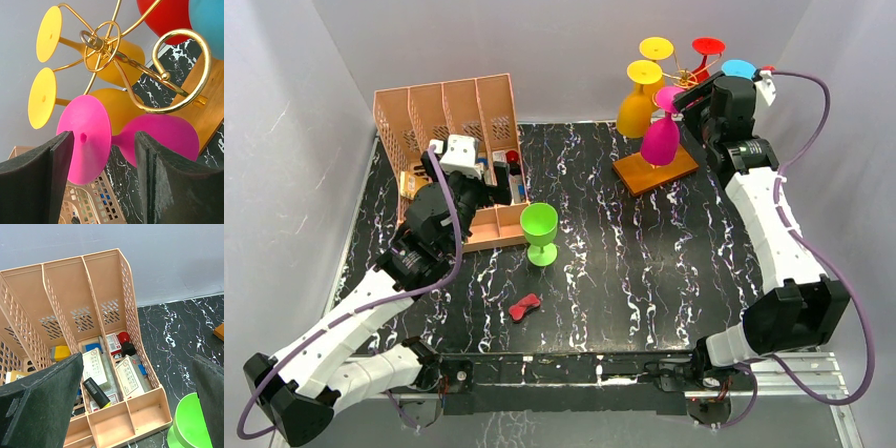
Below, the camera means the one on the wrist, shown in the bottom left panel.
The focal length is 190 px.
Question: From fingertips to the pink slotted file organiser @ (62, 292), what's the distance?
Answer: The gap between the jaw tips and the pink slotted file organiser @ (62, 292) is about 35.3 cm.

